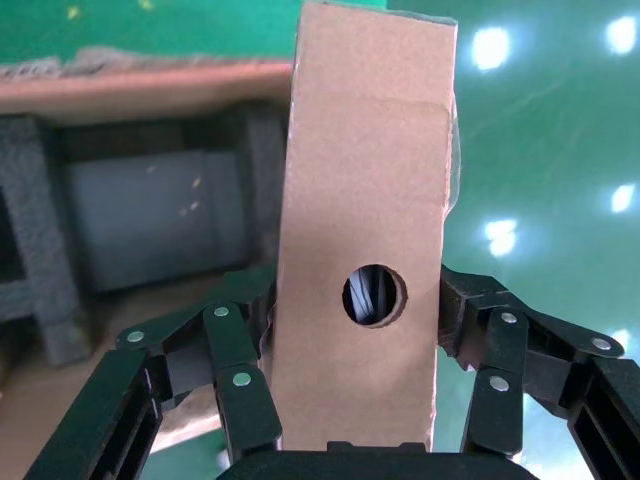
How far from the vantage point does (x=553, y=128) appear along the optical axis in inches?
30.38

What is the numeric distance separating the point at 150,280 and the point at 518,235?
0.626m

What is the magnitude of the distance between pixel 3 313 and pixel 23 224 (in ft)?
0.365

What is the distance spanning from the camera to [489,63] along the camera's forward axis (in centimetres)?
70.8

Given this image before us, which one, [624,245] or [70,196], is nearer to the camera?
[70,196]

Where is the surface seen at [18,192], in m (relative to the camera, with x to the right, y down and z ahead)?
(-0.308, -0.048, 0.449)

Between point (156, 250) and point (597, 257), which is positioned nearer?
point (156, 250)

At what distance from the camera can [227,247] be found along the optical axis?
0.632 m

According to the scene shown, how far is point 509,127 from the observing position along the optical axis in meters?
0.742

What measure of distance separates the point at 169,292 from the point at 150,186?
0.476 feet

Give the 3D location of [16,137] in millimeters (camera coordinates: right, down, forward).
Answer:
(-301, -102, 436)

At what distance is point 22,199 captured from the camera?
0.451 meters

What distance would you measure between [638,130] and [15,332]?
3.581ft

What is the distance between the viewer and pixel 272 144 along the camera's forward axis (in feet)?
1.754

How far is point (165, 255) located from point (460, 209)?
18.78 inches

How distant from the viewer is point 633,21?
0.786 m

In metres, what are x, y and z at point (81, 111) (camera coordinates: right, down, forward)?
(-0.248, -0.134, 0.458)

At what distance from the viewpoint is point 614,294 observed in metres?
0.890

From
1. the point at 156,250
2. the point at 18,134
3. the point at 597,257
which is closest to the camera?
the point at 18,134

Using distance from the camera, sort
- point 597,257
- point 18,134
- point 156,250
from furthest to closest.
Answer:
1. point 597,257
2. point 156,250
3. point 18,134

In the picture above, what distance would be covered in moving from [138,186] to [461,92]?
0.512m

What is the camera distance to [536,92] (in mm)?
747
